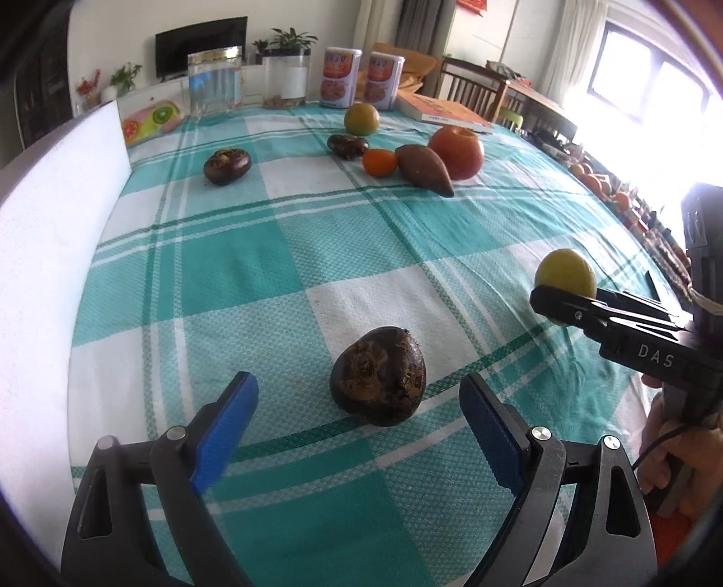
From this vantage point, how far off is point column 192, row 111?
Options: 31.8 centimeters | 19.9 centimeters | 12.4 centimeters | 7.8 centimeters
31.8 centimeters

From this vantage point, how far off is point column 395, row 528?
Options: 8.8 centimeters | 5.3 centimeters
8.8 centimeters

From this vantage point, how far off is point column 461, row 395?
Options: 30.0 centimeters | 11.0 centimeters | 18.1 centimeters
11.0 centimeters

From this vantage point, how far off is point column 498, row 309?
Options: 32.2 centimeters | 17.2 centimeters | 60.3 centimeters
17.2 centimeters

From this vantage point, how far off is point column 516, row 441?
Options: 2.8 centimeters | 4.3 centimeters | 6.5 centimeters
6.5 centimeters

